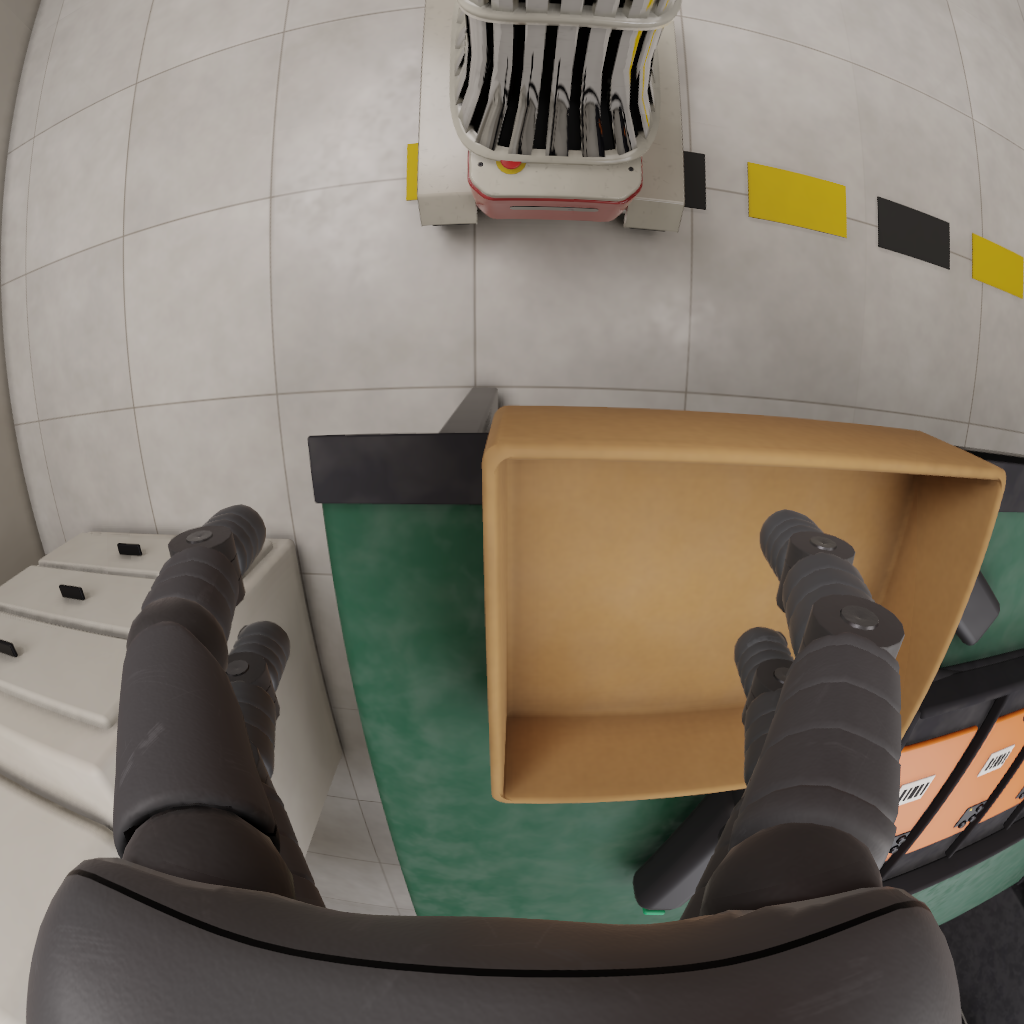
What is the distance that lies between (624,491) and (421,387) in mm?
806

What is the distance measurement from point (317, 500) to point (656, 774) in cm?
32.1

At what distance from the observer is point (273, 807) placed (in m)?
0.080

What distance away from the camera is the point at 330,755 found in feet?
4.375

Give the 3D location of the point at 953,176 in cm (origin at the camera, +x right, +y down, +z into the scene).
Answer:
(115.6, -87.9, 78.7)

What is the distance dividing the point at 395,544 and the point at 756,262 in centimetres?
100.1

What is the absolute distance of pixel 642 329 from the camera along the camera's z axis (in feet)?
3.275

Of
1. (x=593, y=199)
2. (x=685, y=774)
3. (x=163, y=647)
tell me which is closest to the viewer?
(x=163, y=647)

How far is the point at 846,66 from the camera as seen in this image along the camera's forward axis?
28.34 inches

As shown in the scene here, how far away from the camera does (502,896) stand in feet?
1.805

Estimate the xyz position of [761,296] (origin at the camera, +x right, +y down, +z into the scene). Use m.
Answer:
(0.539, -0.465, 0.959)

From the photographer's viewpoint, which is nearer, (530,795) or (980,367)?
(530,795)

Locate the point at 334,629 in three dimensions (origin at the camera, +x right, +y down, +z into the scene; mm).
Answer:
(-465, 308, 1276)

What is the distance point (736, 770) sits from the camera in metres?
0.337

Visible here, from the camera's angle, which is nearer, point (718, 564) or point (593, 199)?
point (718, 564)

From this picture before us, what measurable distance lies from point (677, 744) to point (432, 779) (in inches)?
9.52

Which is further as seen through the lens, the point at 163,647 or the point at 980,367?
the point at 980,367

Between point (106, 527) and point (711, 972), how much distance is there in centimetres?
167.9

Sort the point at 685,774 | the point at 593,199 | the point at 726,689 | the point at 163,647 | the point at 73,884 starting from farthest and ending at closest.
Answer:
the point at 593,199 → the point at 726,689 → the point at 685,774 → the point at 163,647 → the point at 73,884

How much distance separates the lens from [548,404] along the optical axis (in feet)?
3.480

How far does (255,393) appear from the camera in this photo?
1.058 metres

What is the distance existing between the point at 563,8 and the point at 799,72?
33.91 inches

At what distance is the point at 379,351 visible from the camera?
1025 mm
